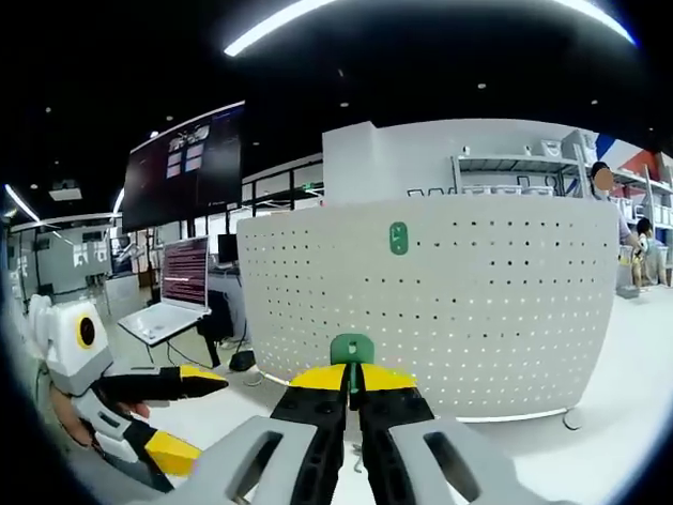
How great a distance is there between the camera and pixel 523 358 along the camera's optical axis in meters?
0.22

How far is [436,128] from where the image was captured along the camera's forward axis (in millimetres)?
2386

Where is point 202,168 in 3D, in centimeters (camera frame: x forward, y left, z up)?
(56.0, 40.3, 25.3)

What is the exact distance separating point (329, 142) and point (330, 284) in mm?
3028

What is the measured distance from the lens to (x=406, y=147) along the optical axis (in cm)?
259.8

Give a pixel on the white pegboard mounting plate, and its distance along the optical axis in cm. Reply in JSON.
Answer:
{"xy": [464, 306], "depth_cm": 26.4}

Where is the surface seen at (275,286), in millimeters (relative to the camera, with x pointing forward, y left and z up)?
(418, 117, -64)

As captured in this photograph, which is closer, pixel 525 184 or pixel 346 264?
pixel 346 264

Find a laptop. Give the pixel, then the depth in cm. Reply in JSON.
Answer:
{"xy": [176, 301], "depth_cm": 66.9}

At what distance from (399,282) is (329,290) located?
0.380 ft

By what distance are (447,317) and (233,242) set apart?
282.1 cm

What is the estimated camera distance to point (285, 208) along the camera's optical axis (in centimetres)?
427.1

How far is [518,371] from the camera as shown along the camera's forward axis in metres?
0.22

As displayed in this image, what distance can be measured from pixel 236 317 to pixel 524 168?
378.4 centimetres

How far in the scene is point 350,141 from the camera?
9.134 ft

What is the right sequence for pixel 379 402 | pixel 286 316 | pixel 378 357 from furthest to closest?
pixel 286 316
pixel 378 357
pixel 379 402

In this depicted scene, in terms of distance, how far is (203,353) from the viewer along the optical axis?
1.96 m

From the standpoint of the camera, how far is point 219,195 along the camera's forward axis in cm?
56.5

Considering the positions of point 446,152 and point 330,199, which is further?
point 330,199
